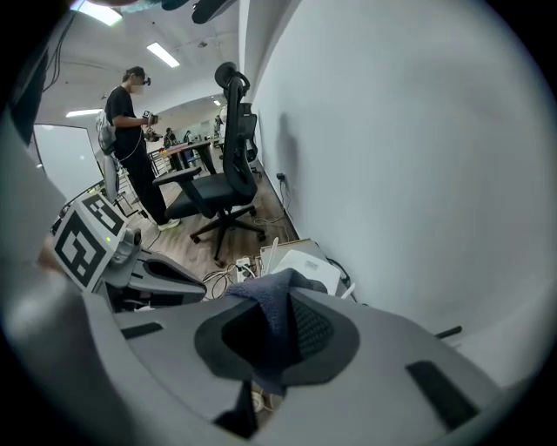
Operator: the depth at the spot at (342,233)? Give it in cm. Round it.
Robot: 41 cm
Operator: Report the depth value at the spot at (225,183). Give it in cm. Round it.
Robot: 82 cm
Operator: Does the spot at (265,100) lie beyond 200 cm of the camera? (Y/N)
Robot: N
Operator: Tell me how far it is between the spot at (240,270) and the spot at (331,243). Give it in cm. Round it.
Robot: 49 cm
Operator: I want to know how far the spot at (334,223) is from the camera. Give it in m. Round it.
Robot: 0.45 m
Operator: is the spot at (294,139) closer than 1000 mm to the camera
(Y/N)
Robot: Y
